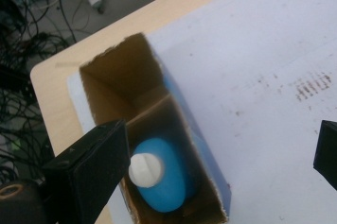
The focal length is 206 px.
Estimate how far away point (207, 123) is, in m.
0.393
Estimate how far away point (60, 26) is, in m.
1.378
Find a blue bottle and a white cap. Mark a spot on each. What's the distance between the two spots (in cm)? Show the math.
Blue bottle: pixel (163, 182), depth ~ 22.1 cm
White cap: pixel (147, 170), depth ~ 21.1 cm
Gap in the image plane ~ 2.2 cm
Depth gap = 22.1 - 21.1 = 1.0 cm
Distance = sqrt(gap in the image plane**2 + depth gap**2) = sqrt(2.2**2 + 1.0**2) = 2.4 cm
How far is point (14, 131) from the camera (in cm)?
119.5
